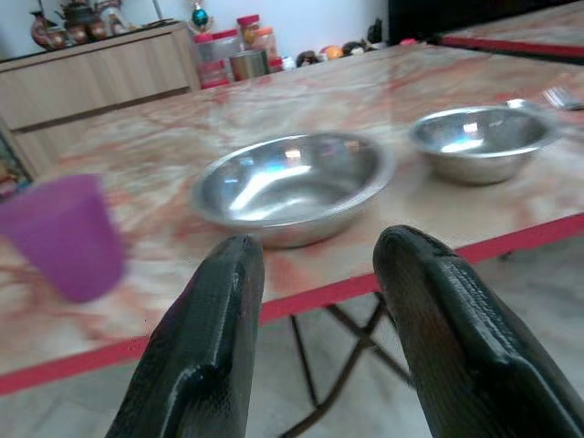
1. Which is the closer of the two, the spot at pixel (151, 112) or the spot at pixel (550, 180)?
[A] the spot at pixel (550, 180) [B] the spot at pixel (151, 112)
[A]
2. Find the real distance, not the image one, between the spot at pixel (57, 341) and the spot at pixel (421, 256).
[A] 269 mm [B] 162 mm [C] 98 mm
[A]
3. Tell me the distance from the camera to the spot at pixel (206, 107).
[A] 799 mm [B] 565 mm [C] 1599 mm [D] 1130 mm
[A]
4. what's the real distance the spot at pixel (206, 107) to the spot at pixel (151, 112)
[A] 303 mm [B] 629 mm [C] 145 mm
[C]
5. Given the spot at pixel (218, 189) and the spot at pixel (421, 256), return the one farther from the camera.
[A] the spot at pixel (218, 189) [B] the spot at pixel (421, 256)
[A]
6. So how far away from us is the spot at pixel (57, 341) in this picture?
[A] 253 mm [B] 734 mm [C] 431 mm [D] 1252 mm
[A]
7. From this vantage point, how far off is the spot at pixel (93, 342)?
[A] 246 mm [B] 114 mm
[A]
